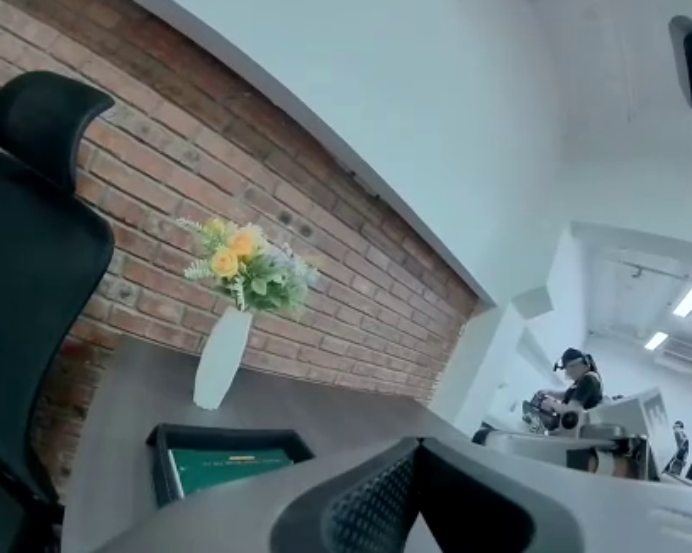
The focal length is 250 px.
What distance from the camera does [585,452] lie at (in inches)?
3.79

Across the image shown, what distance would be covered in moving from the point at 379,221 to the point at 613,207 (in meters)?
1.412

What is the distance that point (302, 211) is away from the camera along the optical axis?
29.68 inches

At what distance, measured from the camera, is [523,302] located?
121.8 centimetres

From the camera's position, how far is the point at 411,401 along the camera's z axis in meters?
1.092

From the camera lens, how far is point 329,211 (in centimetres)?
79.4

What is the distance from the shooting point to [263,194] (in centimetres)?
69.2

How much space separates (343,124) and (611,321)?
5.726 metres

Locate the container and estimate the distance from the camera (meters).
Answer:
[226,457], 0.272 meters

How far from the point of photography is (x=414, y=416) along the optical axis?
89.6cm

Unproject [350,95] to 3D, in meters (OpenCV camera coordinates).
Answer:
(-0.010, -0.458, 0.611)

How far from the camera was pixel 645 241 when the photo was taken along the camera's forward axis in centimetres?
83.3

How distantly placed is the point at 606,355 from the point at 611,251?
311.8cm

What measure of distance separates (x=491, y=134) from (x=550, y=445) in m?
1.182

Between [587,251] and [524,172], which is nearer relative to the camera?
[524,172]

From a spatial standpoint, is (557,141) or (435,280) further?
(557,141)

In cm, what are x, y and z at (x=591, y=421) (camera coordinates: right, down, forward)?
(21.2, 12.5, 13.5)

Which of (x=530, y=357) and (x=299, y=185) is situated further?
(x=530, y=357)
